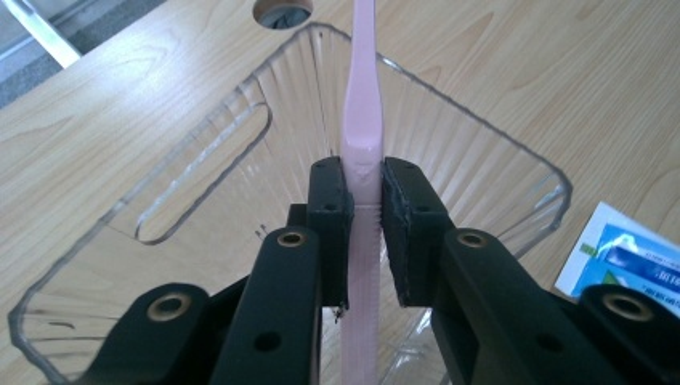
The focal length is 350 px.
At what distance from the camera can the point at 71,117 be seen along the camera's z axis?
242mm

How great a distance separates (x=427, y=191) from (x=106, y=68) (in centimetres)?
27.9

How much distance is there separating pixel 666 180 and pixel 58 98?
1.325 feet

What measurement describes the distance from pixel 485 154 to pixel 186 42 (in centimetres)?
23.5

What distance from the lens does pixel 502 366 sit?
0.052 m

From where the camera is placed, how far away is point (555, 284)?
17.5cm

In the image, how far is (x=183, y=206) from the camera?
0.211 meters

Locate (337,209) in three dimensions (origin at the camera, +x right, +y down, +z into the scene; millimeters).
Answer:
(-1, 4, 82)

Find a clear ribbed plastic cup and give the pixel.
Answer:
(199, 151)

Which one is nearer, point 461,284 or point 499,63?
point 461,284

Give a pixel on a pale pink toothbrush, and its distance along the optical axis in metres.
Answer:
(363, 121), 0.101 metres

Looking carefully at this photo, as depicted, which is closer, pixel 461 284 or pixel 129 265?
pixel 461 284

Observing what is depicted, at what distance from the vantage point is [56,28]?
45.74 inches

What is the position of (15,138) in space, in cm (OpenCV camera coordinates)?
(-22.3, -3.7, 23.7)

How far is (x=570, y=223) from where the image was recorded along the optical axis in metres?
0.196

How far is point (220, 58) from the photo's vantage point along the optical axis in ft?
0.855

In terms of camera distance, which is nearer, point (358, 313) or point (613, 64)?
point (358, 313)

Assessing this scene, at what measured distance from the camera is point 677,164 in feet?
0.683

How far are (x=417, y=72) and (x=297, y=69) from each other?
0.283 ft
